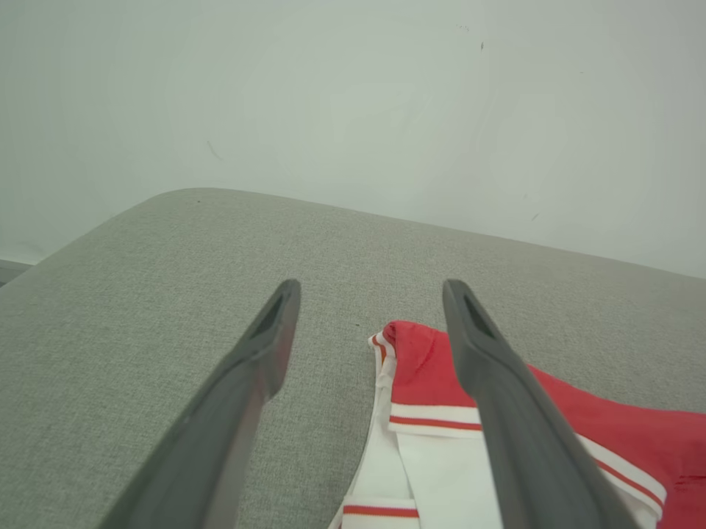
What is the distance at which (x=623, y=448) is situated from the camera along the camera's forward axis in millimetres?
188

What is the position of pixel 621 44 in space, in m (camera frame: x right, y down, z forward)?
(0.390, -0.320, 0.482)

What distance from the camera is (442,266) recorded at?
0.366m

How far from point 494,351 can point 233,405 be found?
54 millimetres

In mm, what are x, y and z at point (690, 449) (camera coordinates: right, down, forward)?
(187, 103, 187)

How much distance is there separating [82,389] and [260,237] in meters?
0.200

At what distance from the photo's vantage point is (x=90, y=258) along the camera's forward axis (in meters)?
0.326

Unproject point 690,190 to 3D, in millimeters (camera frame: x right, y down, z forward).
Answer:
(588, -128, 582)

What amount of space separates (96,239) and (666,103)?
2.595 ft

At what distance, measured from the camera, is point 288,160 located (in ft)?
1.944

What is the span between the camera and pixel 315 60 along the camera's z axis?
51.7 centimetres

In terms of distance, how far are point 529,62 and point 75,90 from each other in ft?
2.286

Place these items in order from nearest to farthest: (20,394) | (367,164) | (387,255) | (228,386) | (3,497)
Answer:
(228,386)
(3,497)
(20,394)
(387,255)
(367,164)

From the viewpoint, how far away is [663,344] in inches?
12.12

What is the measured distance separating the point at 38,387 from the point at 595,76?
714 mm

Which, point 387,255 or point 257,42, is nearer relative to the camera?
point 387,255

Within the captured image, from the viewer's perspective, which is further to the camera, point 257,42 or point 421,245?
point 257,42

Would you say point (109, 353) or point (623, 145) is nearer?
point (109, 353)

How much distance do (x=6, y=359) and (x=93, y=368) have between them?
59mm

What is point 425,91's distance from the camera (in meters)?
0.530

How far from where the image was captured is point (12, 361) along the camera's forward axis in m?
0.225

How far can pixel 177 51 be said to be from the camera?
52.1 cm

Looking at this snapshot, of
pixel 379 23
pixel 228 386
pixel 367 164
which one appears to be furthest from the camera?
pixel 367 164
